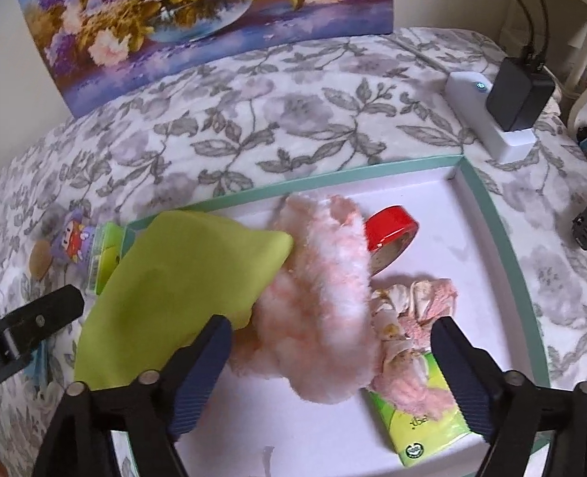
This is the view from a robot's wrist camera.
Prompt: Along the viewing direction, how far away is the point at column 130, row 86? (Unit: m) Number only.
Response: 0.387

Prompt: Which one is less deep in the scene, the point at column 353, row 269 or the point at column 261, row 98?
Response: point at column 353, row 269

Prompt: What's the camera's distance to the point at column 285, row 424? (Unit: m) Number only.
Response: 0.165

Prompt: How far into the scene is the point at column 542, row 70, counting from the camera? (Unit: m) Number only.
Response: 0.139

Prompt: Could you estimate how far the point at column 388, row 247 is from the camera? (Unit: m) Number only.
Response: 0.190

